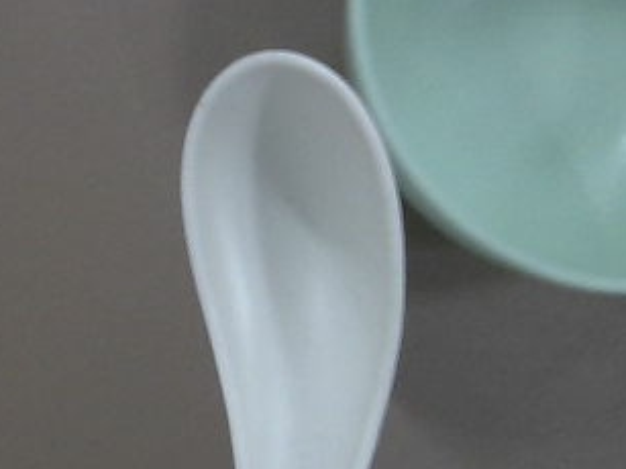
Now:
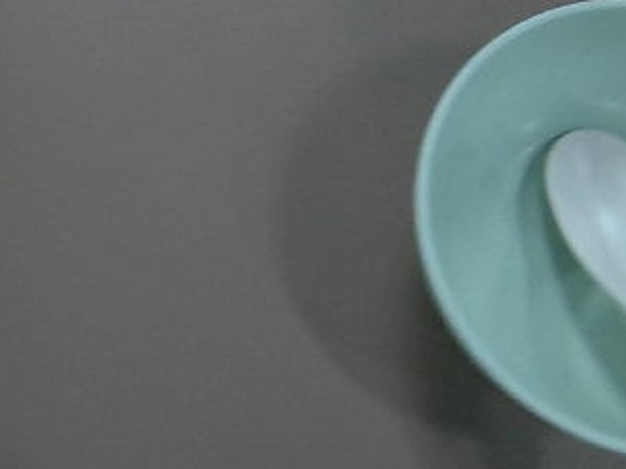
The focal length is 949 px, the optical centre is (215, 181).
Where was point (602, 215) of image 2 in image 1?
[549, 36]
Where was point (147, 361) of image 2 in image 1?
[49, 230]
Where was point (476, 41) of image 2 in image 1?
out of view
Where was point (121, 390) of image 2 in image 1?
[20, 265]
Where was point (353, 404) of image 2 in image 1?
hidden
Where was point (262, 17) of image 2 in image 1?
out of view
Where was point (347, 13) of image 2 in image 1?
out of view
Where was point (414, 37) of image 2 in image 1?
out of view
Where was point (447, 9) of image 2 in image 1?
out of view
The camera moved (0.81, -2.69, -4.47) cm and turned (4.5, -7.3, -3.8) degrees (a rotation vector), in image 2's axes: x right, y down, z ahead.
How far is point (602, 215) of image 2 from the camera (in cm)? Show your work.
In image 1: (549, 36)
Lens distortion: small
With the camera's turn undone = (549, 36) rotated by (-4.5, 7.3, 3.8) degrees = (696, 133)
Shift in x = 696 − 602 = 94 px
Pixels from centre = 696 − 215 = 481 px
Depth = (focal length × move right − pixels from centre × move ahead) ÷ shift = (949 × 0.81 − 481 × (-4.47)) ÷ 94 = (768.69 − (-2150.07)) ÷ 94 = 2918.76 ÷ 94 = 31.1 cm
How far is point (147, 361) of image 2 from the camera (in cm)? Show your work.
In image 1: (49, 230)
Lens distortion: small
With the camera's turn undone = (49, 230) rotated by (-4.5, 7.3, 3.8) degrees = (166, 297)
Shift in y = 297 − 361 = -64 px
Pixels from centre = 297 − 181 = 116 px
Depth = (focal length × move down − pixels from centre × move ahead) ÷ shift = (949 × (-2.69) − 116 × (-4.47)) ÷ (-64) = (-2552.81 − (-518.52)) ÷ (-64) = -2034.29 ÷ (-64) = 31.8 cm
